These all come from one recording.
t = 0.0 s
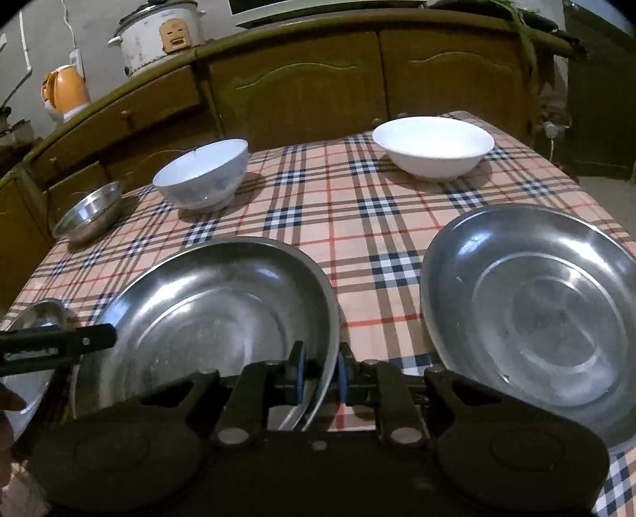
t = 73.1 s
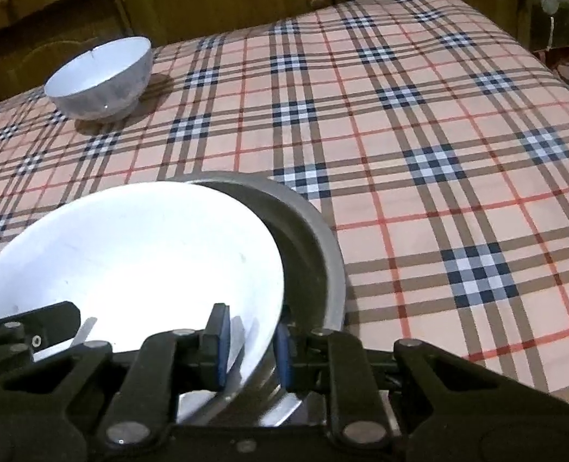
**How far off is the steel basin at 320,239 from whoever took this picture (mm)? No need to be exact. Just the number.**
191

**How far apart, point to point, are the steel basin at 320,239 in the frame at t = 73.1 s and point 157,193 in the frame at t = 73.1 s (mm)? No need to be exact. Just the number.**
83

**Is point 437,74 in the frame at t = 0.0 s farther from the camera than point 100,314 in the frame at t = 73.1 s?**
Yes

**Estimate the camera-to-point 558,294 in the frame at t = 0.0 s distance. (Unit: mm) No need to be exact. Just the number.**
173

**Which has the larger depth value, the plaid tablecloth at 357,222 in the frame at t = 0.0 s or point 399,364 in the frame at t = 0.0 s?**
plaid tablecloth at 357,222 in the frame at t = 0.0 s

